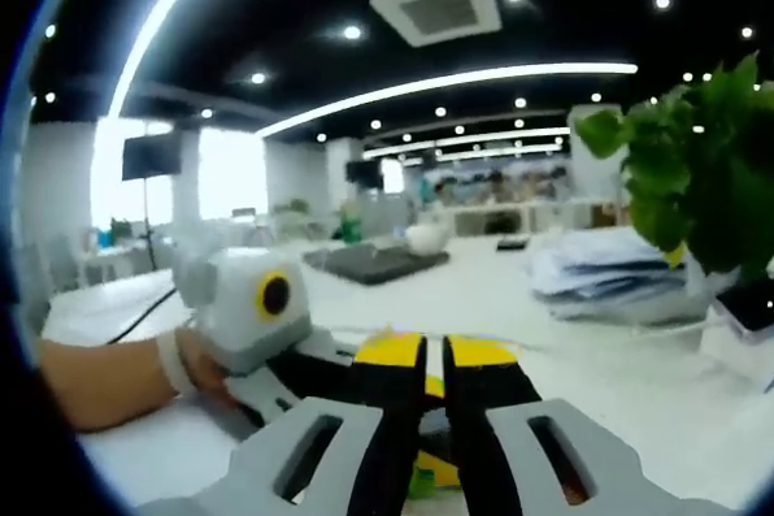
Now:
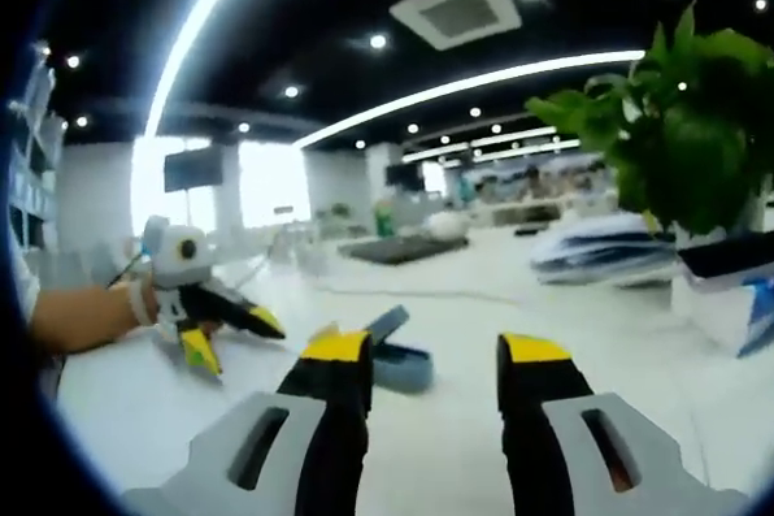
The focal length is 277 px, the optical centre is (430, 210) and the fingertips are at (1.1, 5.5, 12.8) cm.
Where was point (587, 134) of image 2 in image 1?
[633, 169]
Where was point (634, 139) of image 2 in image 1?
[690, 181]
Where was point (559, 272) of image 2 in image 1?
[570, 304]
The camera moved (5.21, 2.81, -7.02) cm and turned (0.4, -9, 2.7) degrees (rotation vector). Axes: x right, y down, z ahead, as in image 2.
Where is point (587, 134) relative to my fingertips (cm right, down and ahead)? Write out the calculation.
In image 1: (633, 169)
Lens distortion: too large to triangulate
Depth ≈ 23.8 cm
Right of the camera ≈ 15.7 cm
Down from the camera ≈ -7.6 cm
Offset = (right, down, depth) − fingertips = (15.7, -7.6, 23.8) − (1.1, 5.5, 12.8) = (14.6, -13.1, 11.0) cm
Between the fingers? no
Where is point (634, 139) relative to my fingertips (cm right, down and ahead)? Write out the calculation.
In image 1: (690, 181)
Lens distortion: too large to triangulate
Depth ≈ 18.2 cm
Right of the camera ≈ 17.2 cm
Down from the camera ≈ -6.0 cm
Offset = (right, down, depth) − fingertips = (17.2, -6.0, 18.2) − (1.1, 5.5, 12.8) = (16.1, -11.5, 5.4) cm
Between the fingers? no
